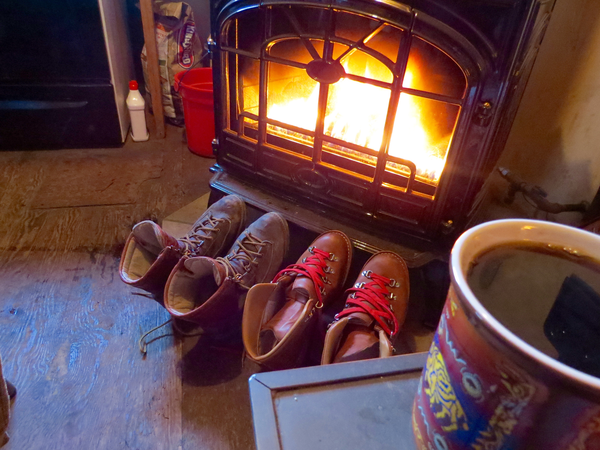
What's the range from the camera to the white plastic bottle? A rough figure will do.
1.7 metres.
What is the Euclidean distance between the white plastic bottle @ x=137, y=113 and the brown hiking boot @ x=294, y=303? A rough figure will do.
1.0 metres.
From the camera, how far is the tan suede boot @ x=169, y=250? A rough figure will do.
1.0 metres.
